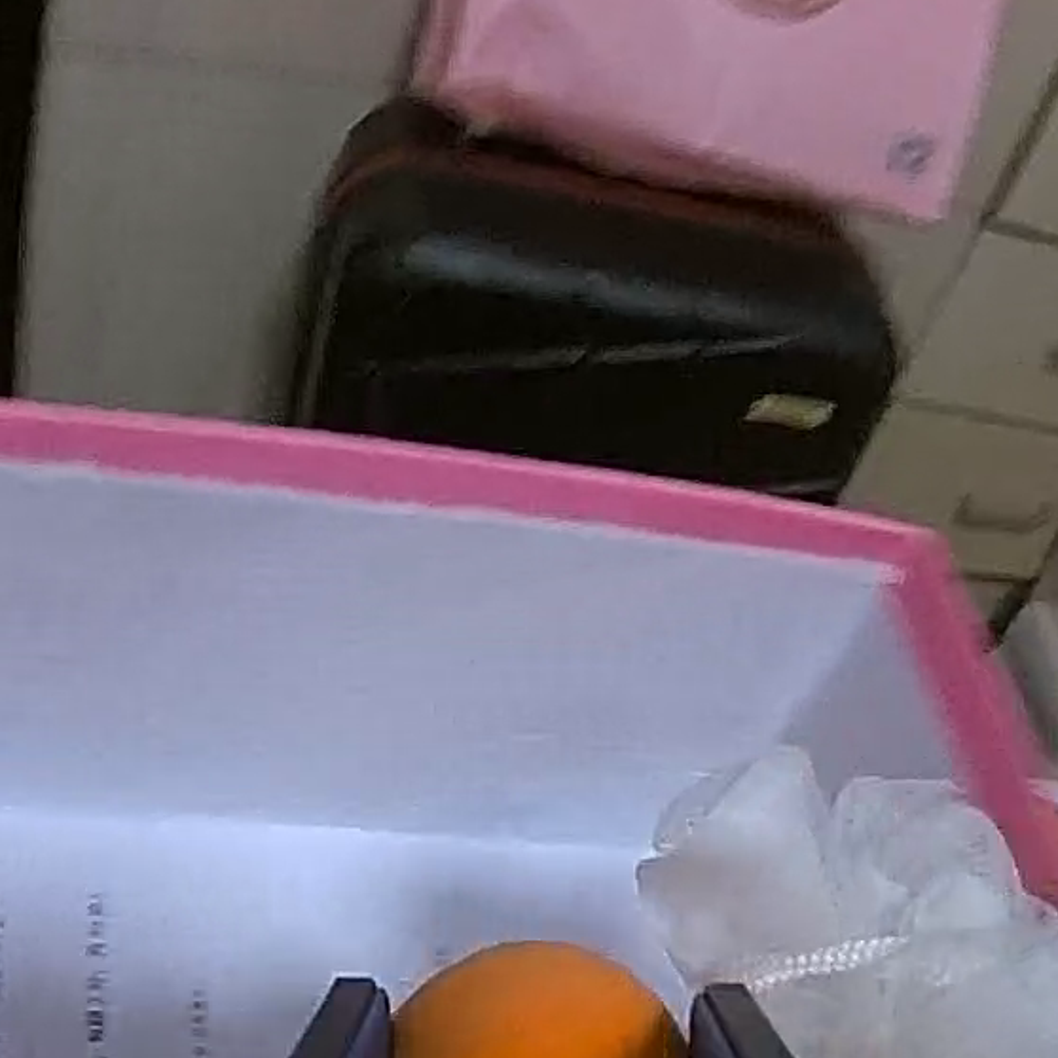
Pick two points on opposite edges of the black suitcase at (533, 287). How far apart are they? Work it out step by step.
Physical size: about 34.5 cm
Endpoints: (311, 255), (891, 340)
Size in pixels = sqrt((891 - 311)^2 + (340 - 255)^2) = 586 px
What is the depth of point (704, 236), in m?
0.796
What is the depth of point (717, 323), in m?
0.782
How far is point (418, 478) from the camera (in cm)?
23.5
